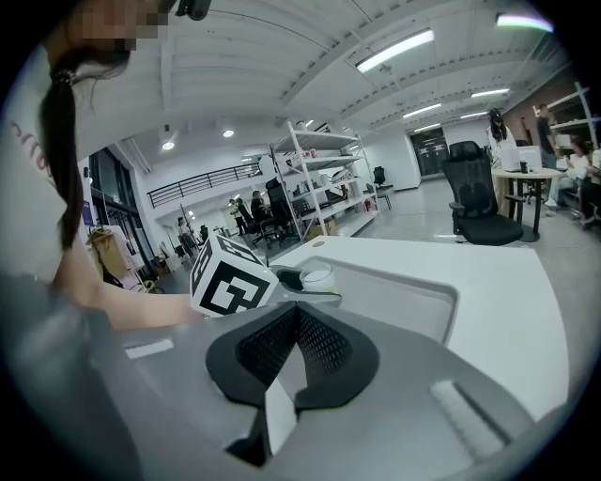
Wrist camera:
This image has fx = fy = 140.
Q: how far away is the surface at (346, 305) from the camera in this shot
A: 0.17 m
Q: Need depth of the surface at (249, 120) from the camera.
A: 4.07 m
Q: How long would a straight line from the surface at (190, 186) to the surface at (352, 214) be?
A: 5.75 m
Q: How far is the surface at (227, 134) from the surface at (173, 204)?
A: 3.31 m
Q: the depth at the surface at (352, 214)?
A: 2.61 m
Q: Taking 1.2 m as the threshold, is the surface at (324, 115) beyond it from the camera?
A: yep
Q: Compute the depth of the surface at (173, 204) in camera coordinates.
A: 4.15 m
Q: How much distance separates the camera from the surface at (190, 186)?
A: 4.46 m
